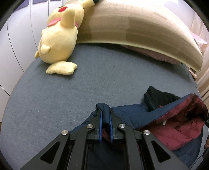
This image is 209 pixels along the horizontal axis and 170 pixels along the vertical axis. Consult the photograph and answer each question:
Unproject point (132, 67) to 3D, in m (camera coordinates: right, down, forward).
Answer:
(0.118, -0.092, 0.309)

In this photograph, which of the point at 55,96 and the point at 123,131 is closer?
the point at 123,131

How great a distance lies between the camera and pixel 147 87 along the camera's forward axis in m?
0.259

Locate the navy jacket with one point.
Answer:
(132, 115)

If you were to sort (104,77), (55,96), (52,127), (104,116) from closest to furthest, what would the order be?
(104,116), (52,127), (55,96), (104,77)

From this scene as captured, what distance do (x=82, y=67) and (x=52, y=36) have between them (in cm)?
15.5

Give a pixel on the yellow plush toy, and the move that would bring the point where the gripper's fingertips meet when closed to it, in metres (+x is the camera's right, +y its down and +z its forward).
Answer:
(59,40), offset (-0.131, -0.178, 0.044)

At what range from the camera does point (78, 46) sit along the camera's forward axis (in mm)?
363

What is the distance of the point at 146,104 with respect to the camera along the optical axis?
0.638 feet

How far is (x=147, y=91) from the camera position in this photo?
8.27 inches

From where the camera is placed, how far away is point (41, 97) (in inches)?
7.20

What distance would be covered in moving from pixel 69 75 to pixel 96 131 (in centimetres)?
21.8

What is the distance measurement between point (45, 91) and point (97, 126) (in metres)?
0.210

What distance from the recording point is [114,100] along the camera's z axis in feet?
0.697

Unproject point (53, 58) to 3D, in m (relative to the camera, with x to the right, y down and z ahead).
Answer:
(-0.155, -0.096, 0.198)

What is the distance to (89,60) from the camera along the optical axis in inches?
11.67

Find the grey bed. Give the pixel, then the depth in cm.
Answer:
(91, 81), 23.9 cm

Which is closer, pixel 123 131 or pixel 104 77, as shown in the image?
pixel 123 131

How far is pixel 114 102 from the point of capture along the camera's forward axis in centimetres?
20.9

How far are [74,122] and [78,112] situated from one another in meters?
0.027
